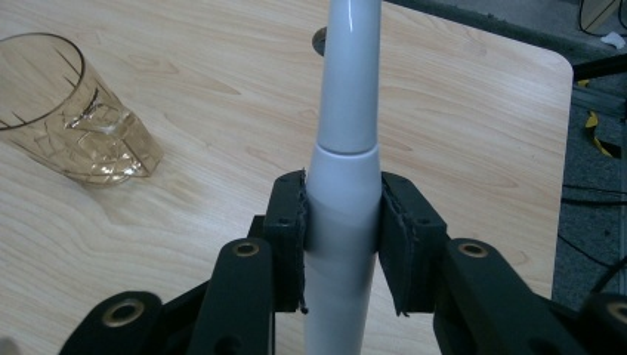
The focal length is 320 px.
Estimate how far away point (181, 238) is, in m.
0.261
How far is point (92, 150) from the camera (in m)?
0.228
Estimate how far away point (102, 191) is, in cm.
27.7
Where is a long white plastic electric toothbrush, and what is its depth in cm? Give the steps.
Position in the image: (345, 170)
Opposite edges: (308, 176), (380, 178)
Apparent size = √((380 - 308)² + (178 - 176)²) = 72 px
Real size ≈ 2.0 cm
Distance = focal length · real size / apparent size = 320 · 2.0 / 72 = 8.9 cm
